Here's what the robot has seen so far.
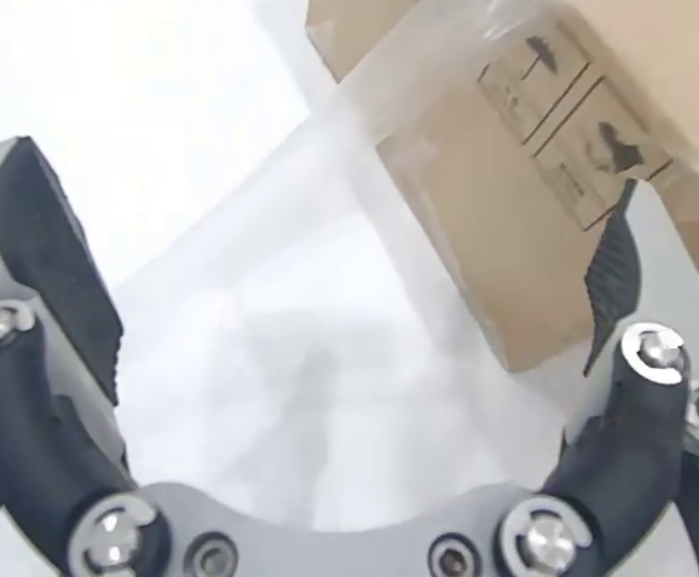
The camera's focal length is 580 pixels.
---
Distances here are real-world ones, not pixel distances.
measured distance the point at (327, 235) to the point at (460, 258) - 6.8 centimeters
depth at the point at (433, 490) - 26.8 centimeters
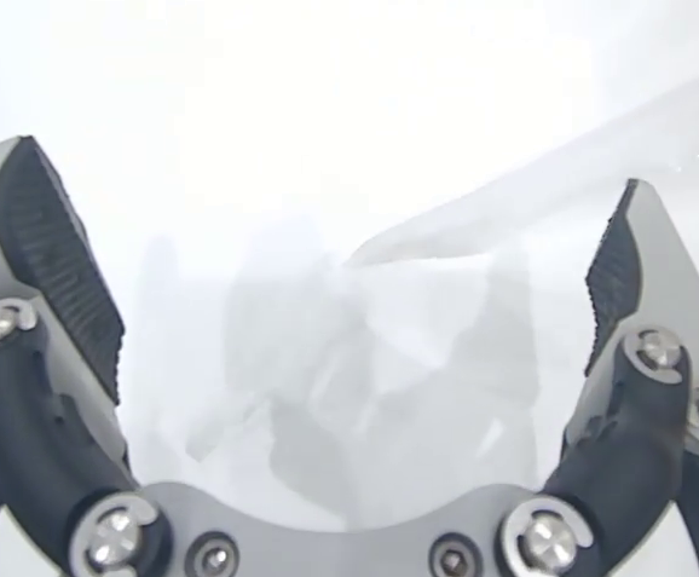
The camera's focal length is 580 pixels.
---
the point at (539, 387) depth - 18.3 centimeters
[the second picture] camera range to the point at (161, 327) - 20.0 centimeters
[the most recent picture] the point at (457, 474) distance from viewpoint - 18.1 centimeters
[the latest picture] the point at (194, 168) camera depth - 21.2 centimeters
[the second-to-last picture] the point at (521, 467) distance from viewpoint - 28.0 centimeters
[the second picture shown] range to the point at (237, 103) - 21.6 centimeters
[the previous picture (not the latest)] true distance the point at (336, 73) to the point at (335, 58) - 1.0 centimeters
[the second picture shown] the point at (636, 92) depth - 19.8 centimeters
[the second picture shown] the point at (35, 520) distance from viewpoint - 7.4 centimeters
